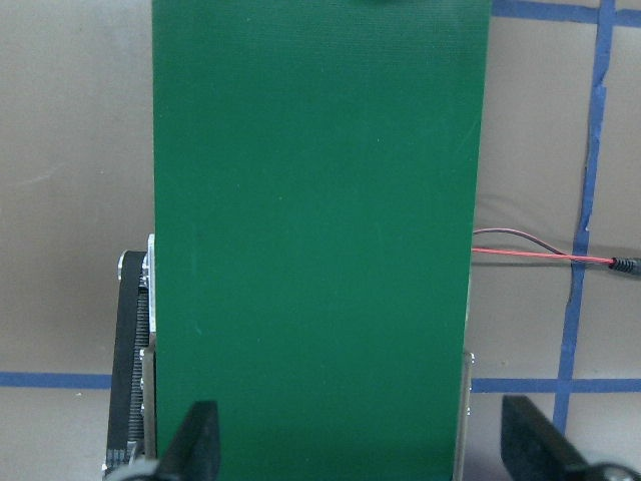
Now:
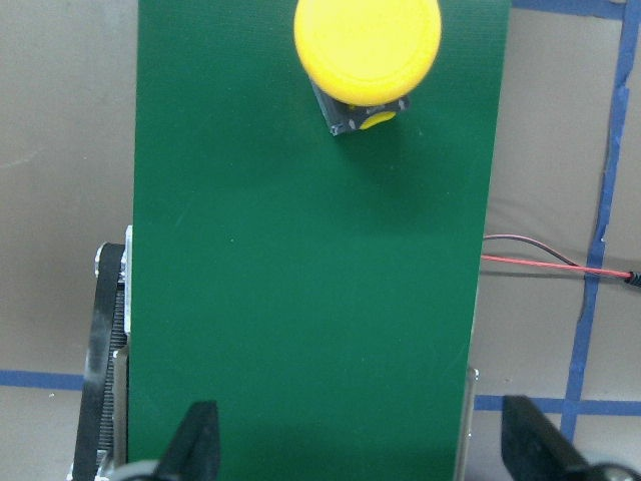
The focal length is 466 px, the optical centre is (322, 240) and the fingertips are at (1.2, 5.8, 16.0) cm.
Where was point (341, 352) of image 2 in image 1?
[346, 345]
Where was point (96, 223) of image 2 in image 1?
[115, 233]
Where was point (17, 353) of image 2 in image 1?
[45, 356]
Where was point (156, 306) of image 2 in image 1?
[179, 306]
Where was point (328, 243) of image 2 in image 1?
[332, 239]
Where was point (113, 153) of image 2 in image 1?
[129, 167]
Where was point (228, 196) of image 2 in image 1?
[242, 200]
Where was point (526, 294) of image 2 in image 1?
[516, 282]
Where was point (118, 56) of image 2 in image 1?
[129, 76]
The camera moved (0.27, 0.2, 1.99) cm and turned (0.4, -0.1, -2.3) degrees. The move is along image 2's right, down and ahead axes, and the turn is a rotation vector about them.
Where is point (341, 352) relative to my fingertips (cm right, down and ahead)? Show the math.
Match in image 1: (346, 345)
Lens distortion: small
With the camera's turn undone = (346, 345) rotated by (-0.4, 0.1, 2.3) degrees = (343, 349)
Parallax in y = 349 − 352 = -3 px, too small to triangulate
Estimated depth ≈ 20.5 cm
Right of the camera = (x − centre x) × depth ÷ focal length = (341 − 322) × 20.5 ÷ 466 = 0.8 cm
Down from the camera = (y − centre y) × depth ÷ focal length = (352 − 240) × 20.5 ÷ 466 = 4.9 cm
Offset = (right, down, depth) − fingertips = (0.8, 4.9, 20.5) − (1.2, 5.8, 16.0) = (-0.4, -0.9, 4.5) cm
If I closed now, would that point be between the fingertips? no
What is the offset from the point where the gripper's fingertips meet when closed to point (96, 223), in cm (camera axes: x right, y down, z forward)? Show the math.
Match in image 1: (115, 233)
Lens distortion: small
With the camera's turn undone = (115, 233) rotated by (-0.4, 0.1, 2.3) degrees = (116, 228)
Parallax in x = 116 − 96 = 20 px
Pixels from centre = 116 − 322 = -206 px
Depth = (focal length × move right − pixels from centre × move ahead) ÷ parallax = (466 × 0.27 − (-206) × 1.99) ÷ 20 = (125.82 − (-409.94)) ÷ 20 = 535.76 ÷ 20 = 26.8 cm
Right of the camera = (x − centre x) × depth ÷ focal length = (96 − 322) × 26.8 ÷ 466 = -13.0 cm
Down from the camera = (y − centre y) × depth ÷ focal length = (223 − 240) × 26.8 ÷ 466 = -1.0 cm
Offset = (right, down, depth) − fingertips = (-13.0, -1.0, 26.8) − (1.2, 5.8, 16.0) = (-14.2, -6.8, 10.8) cm
If I closed now, would that point be between the fingertips? no
